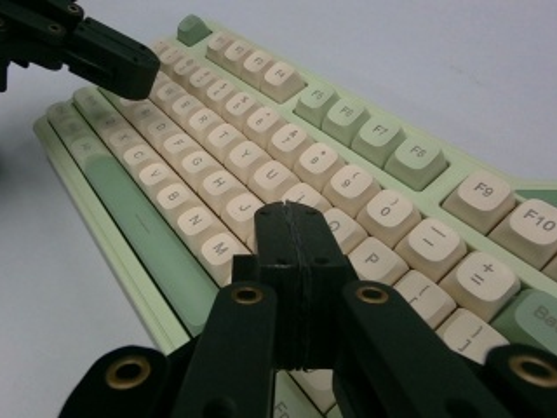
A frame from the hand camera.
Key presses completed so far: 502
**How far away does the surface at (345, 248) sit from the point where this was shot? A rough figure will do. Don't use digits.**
Six inches.

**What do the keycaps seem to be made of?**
The keycaps seem to be made of plastic.

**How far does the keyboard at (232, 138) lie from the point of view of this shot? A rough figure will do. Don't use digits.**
Seven inches.

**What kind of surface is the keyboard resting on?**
It is resting on a plain, pale grey surface.

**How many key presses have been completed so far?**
So far, 502 key presses have been completed.

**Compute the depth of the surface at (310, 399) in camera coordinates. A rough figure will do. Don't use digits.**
Five inches.

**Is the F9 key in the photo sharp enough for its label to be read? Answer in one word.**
Yes

